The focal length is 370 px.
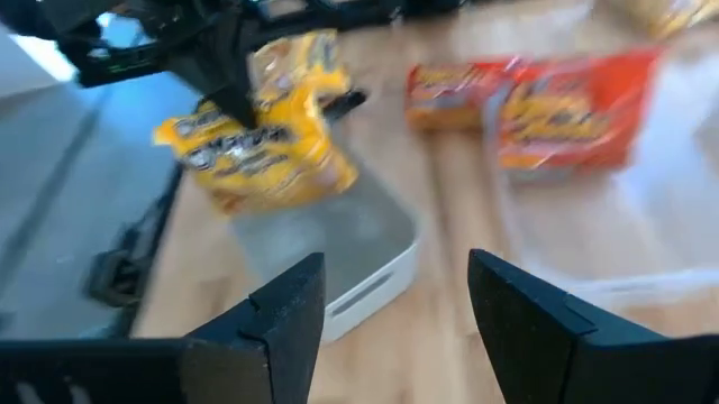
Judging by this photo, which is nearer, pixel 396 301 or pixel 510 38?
pixel 396 301

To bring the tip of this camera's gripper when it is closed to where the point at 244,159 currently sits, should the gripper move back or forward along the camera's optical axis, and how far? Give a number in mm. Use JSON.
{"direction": "forward", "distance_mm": 161}

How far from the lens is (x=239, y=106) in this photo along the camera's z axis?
255 millimetres

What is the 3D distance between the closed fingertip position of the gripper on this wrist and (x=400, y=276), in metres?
0.20

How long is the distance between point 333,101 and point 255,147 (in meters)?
0.22

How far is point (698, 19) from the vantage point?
445 millimetres

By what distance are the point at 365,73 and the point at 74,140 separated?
7.775 feet

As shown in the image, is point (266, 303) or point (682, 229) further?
point (682, 229)

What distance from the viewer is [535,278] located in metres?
0.08

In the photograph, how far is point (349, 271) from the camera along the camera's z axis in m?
0.35

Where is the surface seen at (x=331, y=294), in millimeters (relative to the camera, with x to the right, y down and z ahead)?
(-33, 88, 344)

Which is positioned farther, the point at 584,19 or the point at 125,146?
the point at 125,146

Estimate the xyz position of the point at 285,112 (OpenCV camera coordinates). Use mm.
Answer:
(-57, -64, 258)

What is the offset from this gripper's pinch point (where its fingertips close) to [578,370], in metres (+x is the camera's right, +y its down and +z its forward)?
(0.024, 0.009, -0.051)

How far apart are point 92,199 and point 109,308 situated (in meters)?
1.84

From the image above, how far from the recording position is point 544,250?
0.33 meters

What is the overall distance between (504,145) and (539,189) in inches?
2.67

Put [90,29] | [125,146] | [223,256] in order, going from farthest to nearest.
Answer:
1. [125,146]
2. [223,256]
3. [90,29]

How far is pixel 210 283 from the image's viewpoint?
380 mm

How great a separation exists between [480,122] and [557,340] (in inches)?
15.11

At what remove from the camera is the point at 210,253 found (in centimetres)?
40.2

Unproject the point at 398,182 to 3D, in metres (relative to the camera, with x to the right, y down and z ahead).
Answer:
(0.035, -0.022, 0.408)

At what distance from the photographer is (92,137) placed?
2.12 meters

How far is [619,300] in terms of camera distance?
0.29 m

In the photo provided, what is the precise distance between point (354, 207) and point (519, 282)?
12.57 inches

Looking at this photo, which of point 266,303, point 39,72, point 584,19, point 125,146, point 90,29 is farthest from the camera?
point 39,72

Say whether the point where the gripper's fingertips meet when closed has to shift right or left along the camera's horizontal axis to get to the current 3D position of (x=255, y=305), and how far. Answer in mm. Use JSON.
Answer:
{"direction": "left", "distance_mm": 32}
